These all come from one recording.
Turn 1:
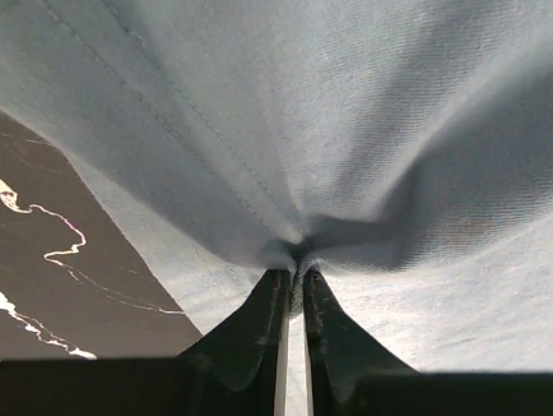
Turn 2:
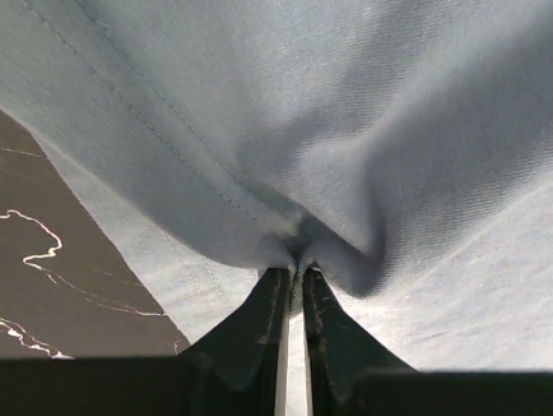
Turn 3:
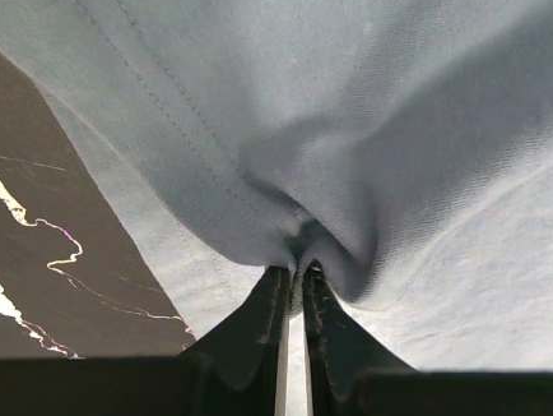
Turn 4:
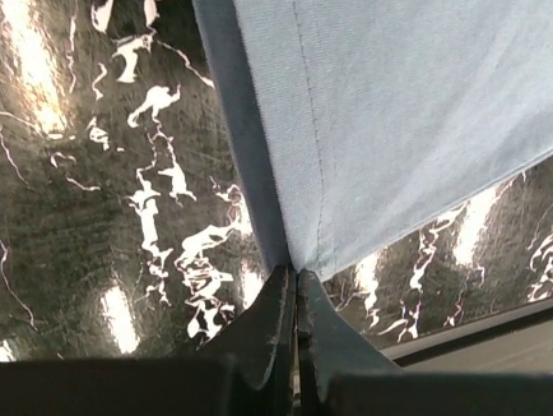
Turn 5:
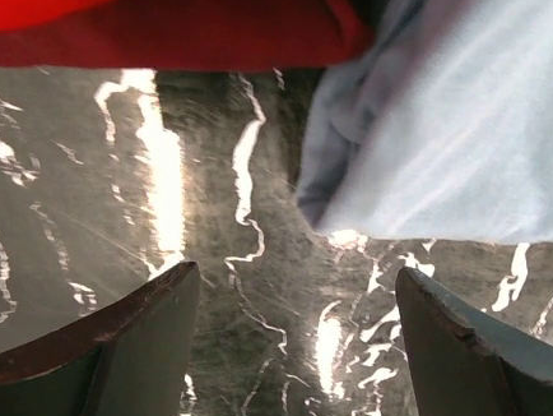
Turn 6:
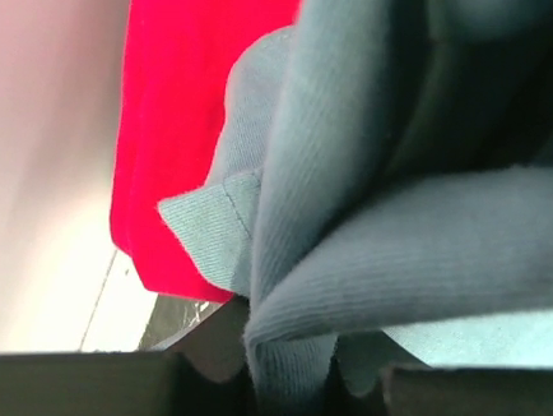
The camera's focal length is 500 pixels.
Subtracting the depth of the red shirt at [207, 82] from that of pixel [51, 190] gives 5.4 centimeters.
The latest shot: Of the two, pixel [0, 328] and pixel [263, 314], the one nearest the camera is pixel [263, 314].
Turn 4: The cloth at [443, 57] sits 20.7 centimeters from the camera.
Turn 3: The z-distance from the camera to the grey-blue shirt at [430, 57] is 12.3 centimeters.
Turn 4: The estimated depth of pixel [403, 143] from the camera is 22.7 centimeters.
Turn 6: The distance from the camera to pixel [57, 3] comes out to 19.7 centimeters.
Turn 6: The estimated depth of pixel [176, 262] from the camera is 20.3 centimeters.
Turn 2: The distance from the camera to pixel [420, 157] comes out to 13.6 centimeters.
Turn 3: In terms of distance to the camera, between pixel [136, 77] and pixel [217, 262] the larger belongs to pixel [217, 262].
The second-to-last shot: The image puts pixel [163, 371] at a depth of 11.4 centimeters.
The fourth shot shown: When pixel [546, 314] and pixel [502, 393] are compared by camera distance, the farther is pixel [546, 314].
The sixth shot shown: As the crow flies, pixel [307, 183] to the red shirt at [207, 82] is 13.1 centimeters.
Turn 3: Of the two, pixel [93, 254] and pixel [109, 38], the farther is pixel [93, 254].
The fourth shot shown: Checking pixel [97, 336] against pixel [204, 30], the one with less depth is pixel [204, 30].
